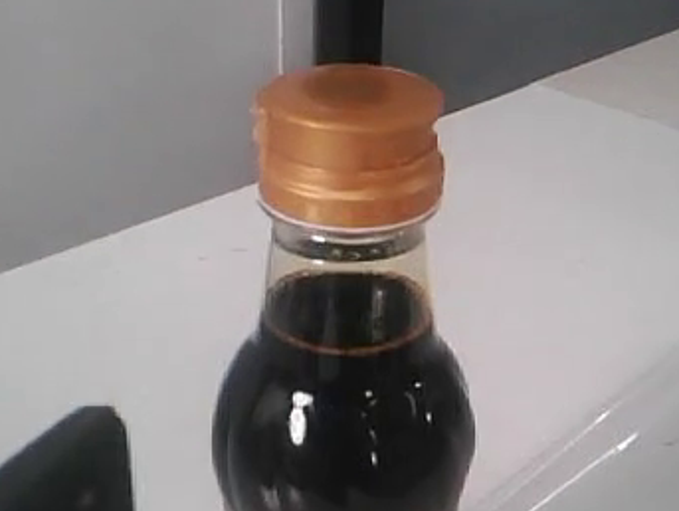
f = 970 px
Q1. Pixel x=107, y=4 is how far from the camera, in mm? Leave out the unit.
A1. 1045

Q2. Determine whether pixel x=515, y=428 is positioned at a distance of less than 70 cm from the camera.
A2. yes

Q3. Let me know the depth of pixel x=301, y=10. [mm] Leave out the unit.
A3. 1230

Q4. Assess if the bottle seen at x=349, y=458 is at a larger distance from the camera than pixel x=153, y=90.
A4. no

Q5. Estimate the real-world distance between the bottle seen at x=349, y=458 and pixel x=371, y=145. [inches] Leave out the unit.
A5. 2.9

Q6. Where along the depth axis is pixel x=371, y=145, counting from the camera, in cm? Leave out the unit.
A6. 19.1

